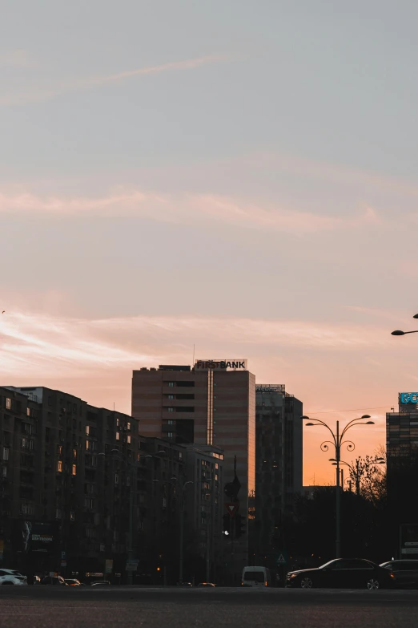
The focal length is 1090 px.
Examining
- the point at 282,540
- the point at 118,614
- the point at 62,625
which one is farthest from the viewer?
the point at 282,540

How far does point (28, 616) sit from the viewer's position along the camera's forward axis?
1493 centimetres

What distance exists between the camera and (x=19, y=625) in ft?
40.1

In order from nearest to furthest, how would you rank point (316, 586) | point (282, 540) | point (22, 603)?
1. point (22, 603)
2. point (316, 586)
3. point (282, 540)

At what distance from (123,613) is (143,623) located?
3.00 meters

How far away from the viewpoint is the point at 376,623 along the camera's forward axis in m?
13.6

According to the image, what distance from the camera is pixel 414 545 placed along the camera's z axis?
213 ft

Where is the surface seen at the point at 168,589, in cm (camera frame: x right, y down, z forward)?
(-123, 839, 3319)

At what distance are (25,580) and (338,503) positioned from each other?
979 inches

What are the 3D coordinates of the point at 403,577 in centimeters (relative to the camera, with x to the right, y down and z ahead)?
(886, 1198, 4969)

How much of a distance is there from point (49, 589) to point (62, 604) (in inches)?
558

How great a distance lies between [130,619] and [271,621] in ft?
6.12

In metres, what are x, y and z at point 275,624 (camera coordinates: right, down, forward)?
(0.79, 3.66, 12.85)

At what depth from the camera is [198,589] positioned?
34.3 m

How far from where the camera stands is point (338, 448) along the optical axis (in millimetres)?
65250

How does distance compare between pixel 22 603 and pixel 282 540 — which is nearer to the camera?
pixel 22 603

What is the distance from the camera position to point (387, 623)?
13.6 m

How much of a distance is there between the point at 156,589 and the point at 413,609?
1631 cm

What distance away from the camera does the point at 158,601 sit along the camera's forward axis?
21.5 metres

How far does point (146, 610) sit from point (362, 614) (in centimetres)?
337

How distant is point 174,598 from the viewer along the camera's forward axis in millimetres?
23906

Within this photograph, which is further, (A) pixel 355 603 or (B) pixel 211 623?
(A) pixel 355 603

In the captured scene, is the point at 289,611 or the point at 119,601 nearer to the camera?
the point at 289,611
